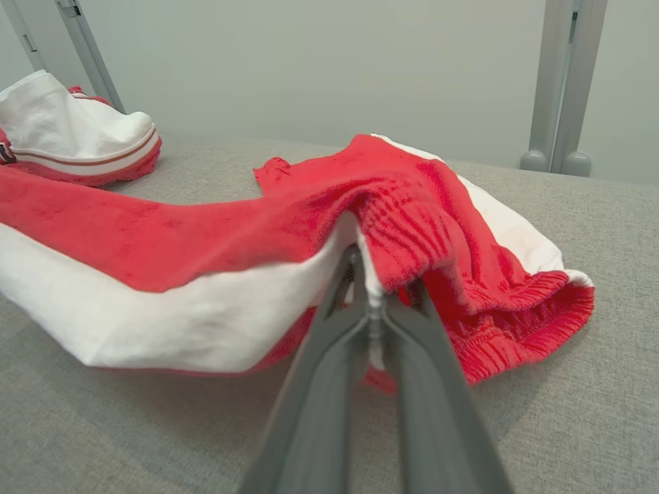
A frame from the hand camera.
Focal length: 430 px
What's the camera depth reading for pixel (438,112), in mm? Answer: 695 mm.
depth check: pixel (598,13) vs pixel (141,82), which is farther Answer: Pixel (141,82).
Depth of pixel (339,68) from the viewer, in mm? Answer: 731 mm.
Pixel (79,171) vs pixel (170,341): is the first one nearer the camera? Answer: No.
does the camera sit more than 500 mm from pixel (468,104) Answer: Yes.
Find the distance between pixel (468,104) and pixel (339,68). Give it in mm. Answer: 232 mm.
